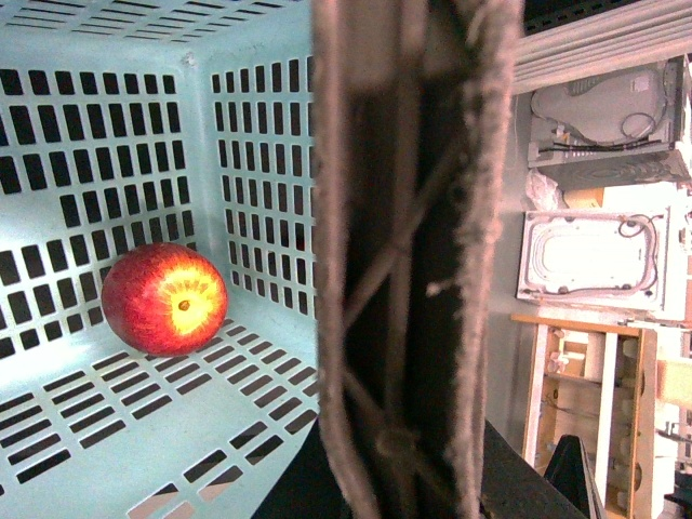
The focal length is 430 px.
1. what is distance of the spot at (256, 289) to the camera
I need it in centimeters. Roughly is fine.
About 34 cm.
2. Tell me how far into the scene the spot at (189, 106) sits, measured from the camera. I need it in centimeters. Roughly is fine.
About 31 cm.
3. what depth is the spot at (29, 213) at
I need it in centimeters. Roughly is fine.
About 26 cm.
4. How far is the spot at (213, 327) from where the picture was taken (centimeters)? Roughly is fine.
About 29 cm.
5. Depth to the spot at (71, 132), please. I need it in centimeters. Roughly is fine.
About 26 cm.
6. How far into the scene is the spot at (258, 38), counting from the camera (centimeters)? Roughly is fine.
About 26 cm.
